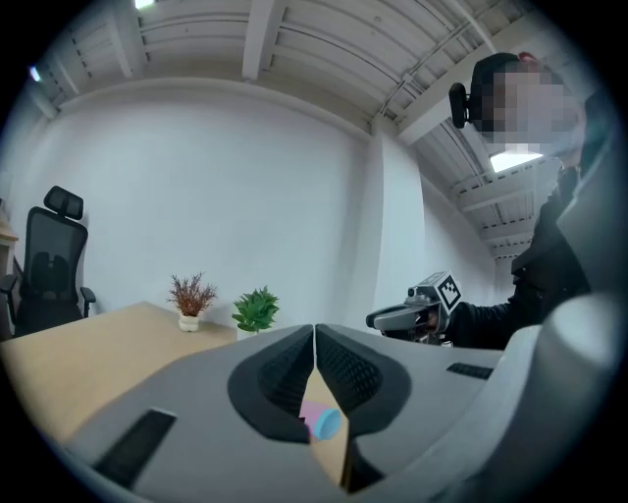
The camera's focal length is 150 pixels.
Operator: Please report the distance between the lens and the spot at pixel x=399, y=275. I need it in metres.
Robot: ~1.191 metres
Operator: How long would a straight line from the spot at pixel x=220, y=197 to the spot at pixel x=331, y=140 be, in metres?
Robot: ~1.347 metres
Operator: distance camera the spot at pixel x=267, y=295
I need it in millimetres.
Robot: ~853 millimetres
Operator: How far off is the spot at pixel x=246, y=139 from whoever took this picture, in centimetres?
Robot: ~113.9 centimetres
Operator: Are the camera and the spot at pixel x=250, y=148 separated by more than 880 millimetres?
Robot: Yes
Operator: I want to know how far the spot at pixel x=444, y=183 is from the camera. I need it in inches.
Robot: ~87.9 inches
